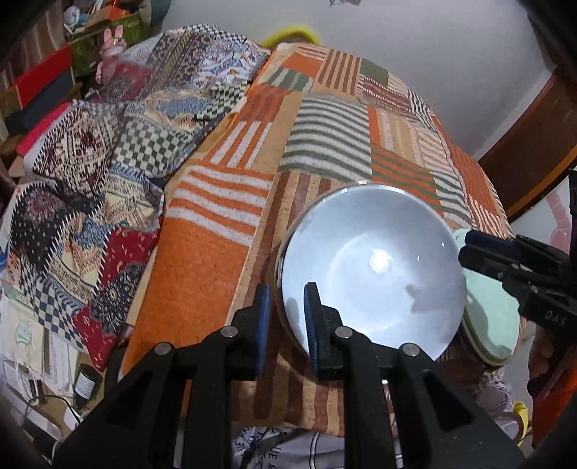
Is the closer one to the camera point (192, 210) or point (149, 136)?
point (192, 210)

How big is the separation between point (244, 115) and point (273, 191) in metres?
0.186

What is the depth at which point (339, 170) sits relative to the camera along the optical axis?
0.255 metres

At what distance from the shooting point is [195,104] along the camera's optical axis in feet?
1.424

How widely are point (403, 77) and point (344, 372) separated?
5.986 ft

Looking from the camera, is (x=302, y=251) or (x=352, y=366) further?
(x=302, y=251)

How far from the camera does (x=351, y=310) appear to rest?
155 millimetres

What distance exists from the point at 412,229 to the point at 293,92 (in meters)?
0.401

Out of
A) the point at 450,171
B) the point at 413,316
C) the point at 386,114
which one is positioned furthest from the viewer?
the point at 386,114

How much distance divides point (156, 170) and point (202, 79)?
375 mm

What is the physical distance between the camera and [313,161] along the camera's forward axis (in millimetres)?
252

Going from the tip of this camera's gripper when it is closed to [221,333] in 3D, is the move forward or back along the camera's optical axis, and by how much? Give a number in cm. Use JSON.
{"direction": "back", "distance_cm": 5.4}

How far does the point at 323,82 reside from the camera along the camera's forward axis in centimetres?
50.5

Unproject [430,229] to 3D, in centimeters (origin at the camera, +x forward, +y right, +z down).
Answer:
(15.7, 11.6, -0.3)

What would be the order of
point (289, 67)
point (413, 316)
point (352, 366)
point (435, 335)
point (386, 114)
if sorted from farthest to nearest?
point (289, 67), point (386, 114), point (413, 316), point (435, 335), point (352, 366)

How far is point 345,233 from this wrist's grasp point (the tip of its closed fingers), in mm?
67

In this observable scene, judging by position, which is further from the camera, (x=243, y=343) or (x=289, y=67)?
(x=289, y=67)

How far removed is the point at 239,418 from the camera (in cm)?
11.2

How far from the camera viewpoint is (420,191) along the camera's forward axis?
27.7 centimetres

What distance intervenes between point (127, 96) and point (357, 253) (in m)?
0.717

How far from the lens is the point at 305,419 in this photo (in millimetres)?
119

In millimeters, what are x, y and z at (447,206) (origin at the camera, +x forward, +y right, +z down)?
(271, 238, -40)

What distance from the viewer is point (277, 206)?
0.731 feet

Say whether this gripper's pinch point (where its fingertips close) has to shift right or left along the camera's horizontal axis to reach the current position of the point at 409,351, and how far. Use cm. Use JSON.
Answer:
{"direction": "right", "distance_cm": 4.4}

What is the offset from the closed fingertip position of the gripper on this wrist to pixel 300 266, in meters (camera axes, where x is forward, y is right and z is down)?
(0.018, 0.008, -0.012)

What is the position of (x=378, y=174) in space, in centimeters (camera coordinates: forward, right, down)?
(27.3, 11.9, -7.9)

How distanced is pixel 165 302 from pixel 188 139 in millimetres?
345
